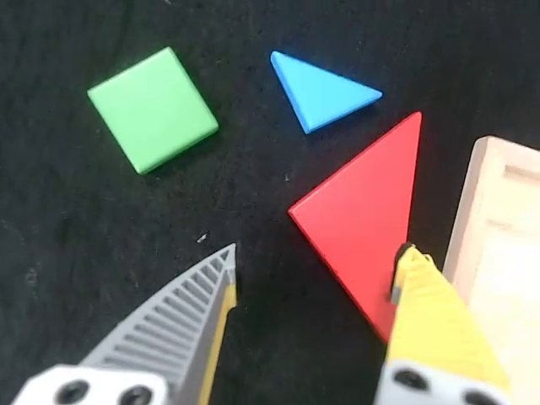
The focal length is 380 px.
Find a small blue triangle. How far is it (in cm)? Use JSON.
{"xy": [321, 96], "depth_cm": 15.2}
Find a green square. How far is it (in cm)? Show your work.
Position in the image: (150, 105)
Endpoints: (128, 68), (179, 152)
Span in pixels = √((179 − 128)² + (152 − 68)²) = 98 px
Real span ≈ 3.6 cm
Distance from the camera = focal length × real span / span in pixels = 380 × 3.6 / 98 = 14.0 cm
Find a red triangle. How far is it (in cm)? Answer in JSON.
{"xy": [353, 218], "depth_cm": 15.0}
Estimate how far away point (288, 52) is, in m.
0.160
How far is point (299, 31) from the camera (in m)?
0.161
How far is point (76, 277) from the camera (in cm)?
14.6
